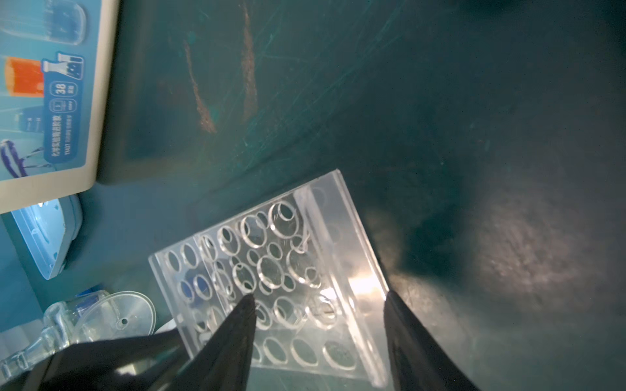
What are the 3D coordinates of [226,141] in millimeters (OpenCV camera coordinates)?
(-58, -22, 143)

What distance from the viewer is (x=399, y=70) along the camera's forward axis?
0.09 meters

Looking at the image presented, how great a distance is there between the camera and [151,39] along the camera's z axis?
15.7 centimetres

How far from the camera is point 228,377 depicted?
0.07 metres

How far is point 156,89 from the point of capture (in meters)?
0.17

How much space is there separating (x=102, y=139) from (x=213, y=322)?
0.20 m

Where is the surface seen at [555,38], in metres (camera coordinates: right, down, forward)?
(0.078, -0.042, 0.070)

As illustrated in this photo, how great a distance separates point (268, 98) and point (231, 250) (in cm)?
10.6

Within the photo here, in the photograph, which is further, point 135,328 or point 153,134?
point 135,328

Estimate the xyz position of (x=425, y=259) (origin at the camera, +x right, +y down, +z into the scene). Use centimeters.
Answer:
(5.1, 3.5, 10.1)

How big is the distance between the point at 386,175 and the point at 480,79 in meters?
0.05

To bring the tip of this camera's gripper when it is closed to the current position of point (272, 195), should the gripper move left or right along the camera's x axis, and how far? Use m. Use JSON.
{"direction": "left", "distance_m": 0.025}

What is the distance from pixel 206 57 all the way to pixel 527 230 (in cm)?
18.2

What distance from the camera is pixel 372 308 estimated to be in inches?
4.61

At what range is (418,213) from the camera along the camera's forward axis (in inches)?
3.90

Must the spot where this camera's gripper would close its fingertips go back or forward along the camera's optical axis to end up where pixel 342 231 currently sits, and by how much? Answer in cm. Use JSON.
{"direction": "forward", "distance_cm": 2.1}

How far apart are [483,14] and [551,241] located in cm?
8.1

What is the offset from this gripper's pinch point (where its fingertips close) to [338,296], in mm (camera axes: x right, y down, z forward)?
(15, 12, 30)

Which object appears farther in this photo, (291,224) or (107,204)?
(107,204)

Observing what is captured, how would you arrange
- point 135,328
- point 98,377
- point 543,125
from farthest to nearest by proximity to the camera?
point 135,328
point 98,377
point 543,125

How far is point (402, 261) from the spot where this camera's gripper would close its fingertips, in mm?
47

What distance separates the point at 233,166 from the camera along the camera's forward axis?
0.476 ft

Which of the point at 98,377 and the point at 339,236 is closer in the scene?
the point at 339,236

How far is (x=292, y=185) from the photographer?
12.7cm

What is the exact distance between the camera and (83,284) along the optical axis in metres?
0.34

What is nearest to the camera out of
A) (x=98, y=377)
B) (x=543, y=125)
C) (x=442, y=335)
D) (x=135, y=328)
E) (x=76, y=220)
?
(x=543, y=125)

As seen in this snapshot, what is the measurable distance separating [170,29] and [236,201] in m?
0.12
